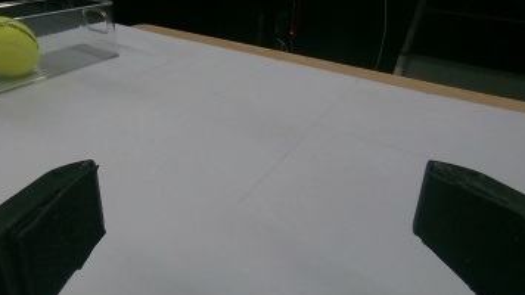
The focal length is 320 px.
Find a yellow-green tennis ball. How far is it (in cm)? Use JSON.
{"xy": [5, 43], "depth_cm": 34.0}
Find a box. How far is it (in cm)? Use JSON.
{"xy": [70, 21], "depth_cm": 38.9}
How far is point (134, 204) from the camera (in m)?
0.216
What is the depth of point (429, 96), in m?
0.367
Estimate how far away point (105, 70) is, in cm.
42.2
